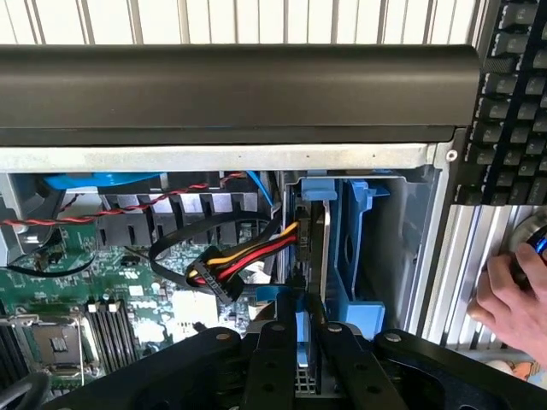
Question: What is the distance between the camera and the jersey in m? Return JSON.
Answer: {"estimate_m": null}

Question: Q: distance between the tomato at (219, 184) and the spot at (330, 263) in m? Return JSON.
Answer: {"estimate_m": null}

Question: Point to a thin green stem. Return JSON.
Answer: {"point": null}

